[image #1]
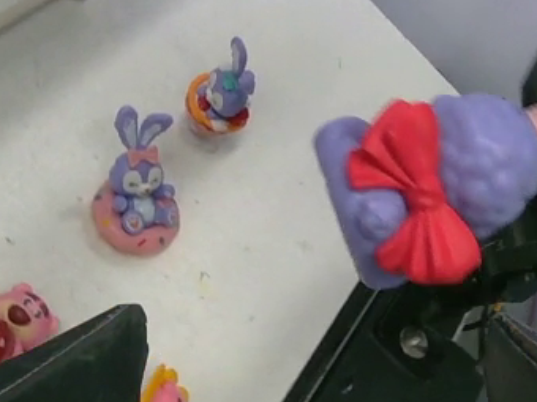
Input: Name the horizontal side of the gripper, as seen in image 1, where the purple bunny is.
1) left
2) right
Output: 2
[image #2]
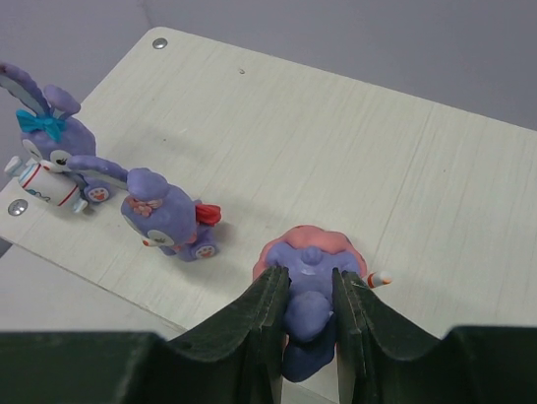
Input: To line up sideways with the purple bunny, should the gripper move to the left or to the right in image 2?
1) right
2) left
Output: 2
